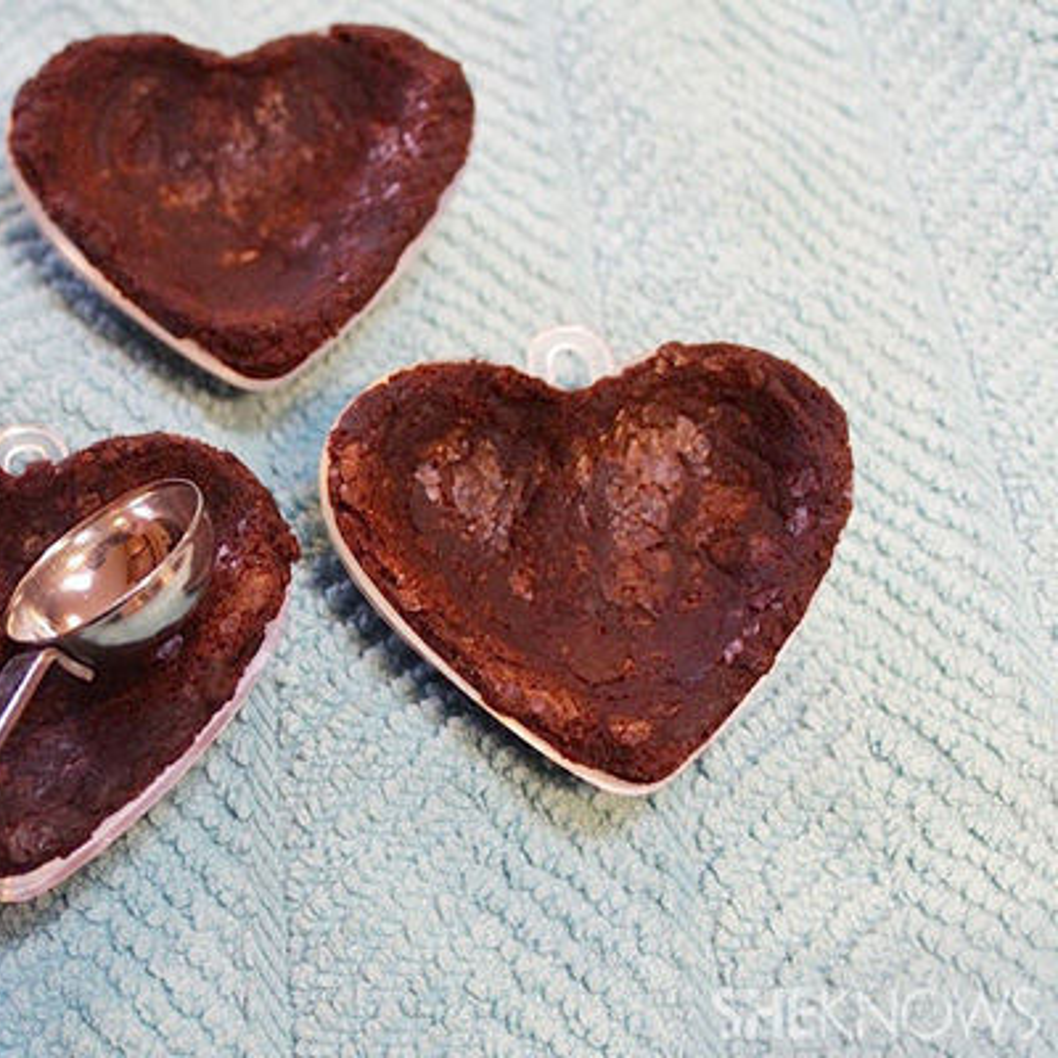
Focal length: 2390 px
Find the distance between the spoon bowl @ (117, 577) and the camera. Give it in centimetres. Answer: Roughly 33.1 centimetres.
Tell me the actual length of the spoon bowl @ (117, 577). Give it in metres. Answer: I'd say 0.032 metres.
